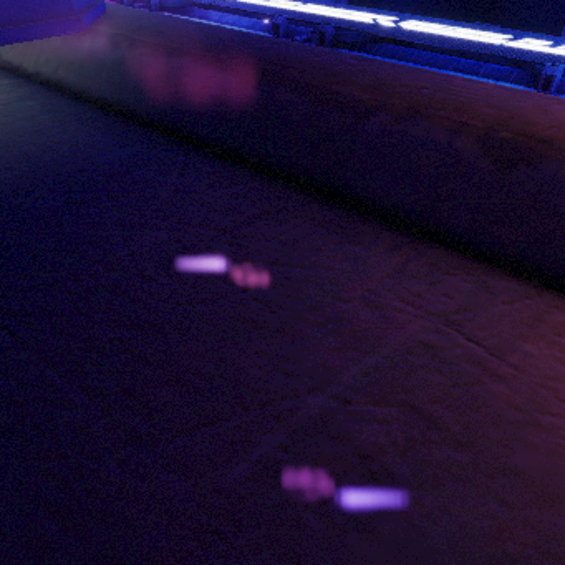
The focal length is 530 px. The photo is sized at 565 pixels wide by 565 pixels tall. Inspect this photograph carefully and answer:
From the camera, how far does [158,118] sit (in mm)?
3589

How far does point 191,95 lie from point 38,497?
2733 millimetres

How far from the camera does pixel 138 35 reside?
4.00 m

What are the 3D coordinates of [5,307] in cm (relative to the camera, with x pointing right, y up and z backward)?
(-104, -10, -199)

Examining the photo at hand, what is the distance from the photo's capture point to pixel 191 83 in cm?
348

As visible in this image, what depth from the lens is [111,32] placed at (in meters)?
4.09

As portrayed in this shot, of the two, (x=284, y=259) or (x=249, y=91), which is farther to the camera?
(x=249, y=91)

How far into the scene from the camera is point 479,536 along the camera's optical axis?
122cm

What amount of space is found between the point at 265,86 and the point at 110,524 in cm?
254

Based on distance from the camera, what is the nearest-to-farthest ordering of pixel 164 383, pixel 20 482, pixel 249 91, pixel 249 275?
pixel 20 482, pixel 164 383, pixel 249 275, pixel 249 91

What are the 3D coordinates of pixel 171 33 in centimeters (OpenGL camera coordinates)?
(-78, 170, -404)

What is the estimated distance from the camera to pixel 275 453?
1.42 m

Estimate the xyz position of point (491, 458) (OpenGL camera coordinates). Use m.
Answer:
(0.58, -0.49, -1.41)

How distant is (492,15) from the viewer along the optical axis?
1979 inches

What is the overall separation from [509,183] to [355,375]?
3.78ft

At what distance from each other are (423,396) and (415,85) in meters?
1.95

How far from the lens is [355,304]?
2014mm

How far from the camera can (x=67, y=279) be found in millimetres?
2148

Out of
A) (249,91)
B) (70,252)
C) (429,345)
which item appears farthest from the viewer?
(249,91)

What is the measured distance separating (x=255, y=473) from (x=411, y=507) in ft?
1.36

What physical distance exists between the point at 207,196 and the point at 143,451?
1622 mm

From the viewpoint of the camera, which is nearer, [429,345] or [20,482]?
[20,482]

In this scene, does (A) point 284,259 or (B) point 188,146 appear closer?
(A) point 284,259
